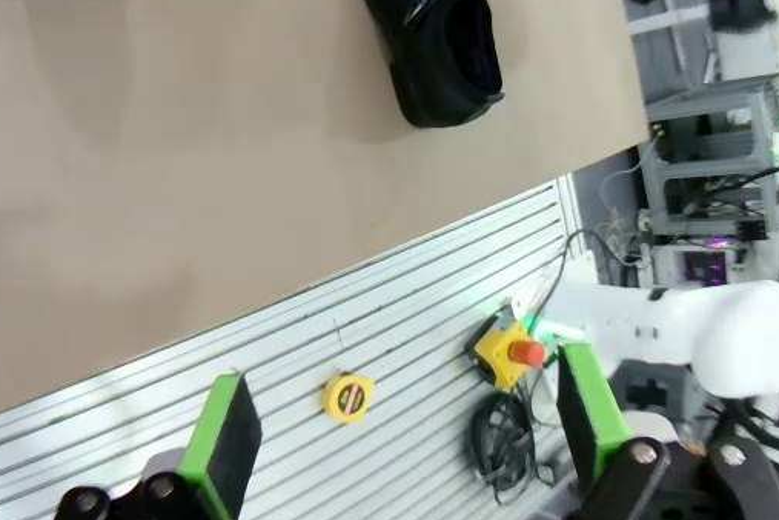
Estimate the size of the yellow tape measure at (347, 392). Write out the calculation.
Actual size ≈ 5.8 cm
Opposite edges: (340, 420), (352, 375)
Apparent size = √((352 − 340)² + (420 − 375)²) = 47 px
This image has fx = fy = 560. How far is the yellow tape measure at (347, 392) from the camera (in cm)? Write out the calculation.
Distance from the camera = focal length × actual size / apparent size = 560 × 5.8 / 47 = 69.1 cm
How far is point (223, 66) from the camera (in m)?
0.447
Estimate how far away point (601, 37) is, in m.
0.814
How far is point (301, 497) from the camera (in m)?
0.638
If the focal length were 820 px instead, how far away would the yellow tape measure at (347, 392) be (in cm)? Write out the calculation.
Distance from the camera = focal length × actual size / apparent size = 820 × 5.8 / 47 = 101.2 cm
